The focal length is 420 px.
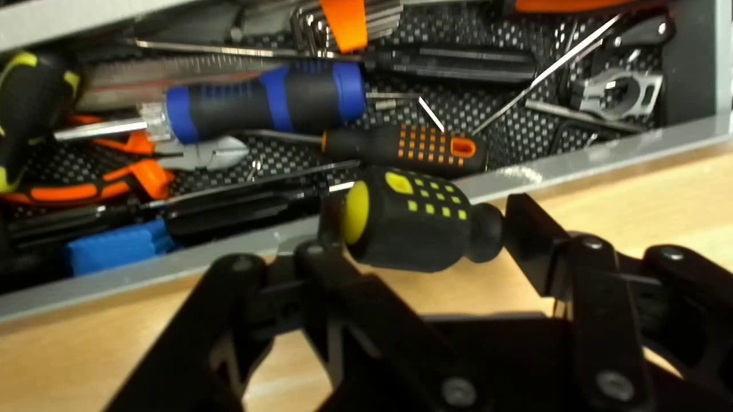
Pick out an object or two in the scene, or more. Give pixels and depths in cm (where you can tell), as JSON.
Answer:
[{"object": "blue-and-black screwdriver", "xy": [263, 103]}, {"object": "orange-dotted screwdriver", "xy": [401, 149], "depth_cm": 26.5}]

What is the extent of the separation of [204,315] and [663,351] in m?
0.12

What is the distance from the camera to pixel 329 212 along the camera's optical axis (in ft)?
0.49

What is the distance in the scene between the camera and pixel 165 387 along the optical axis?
0.07 m

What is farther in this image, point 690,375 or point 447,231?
point 447,231

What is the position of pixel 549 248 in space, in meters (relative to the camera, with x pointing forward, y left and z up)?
(0.132, -0.057, -0.013)

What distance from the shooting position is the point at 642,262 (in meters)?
0.12

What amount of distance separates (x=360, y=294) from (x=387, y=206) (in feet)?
0.17

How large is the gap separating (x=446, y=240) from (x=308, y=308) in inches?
2.28

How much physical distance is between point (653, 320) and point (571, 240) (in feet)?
0.10

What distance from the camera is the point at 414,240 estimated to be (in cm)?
14.6

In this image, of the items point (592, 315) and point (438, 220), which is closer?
point (592, 315)

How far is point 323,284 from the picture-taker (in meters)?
0.10

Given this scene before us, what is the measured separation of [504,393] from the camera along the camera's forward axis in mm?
75

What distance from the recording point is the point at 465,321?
0.10 m

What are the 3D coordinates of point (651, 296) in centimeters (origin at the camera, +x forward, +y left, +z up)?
(11.5, -7.7, -2.4)

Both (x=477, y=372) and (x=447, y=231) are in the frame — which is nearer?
(x=477, y=372)

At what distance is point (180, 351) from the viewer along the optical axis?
83 mm
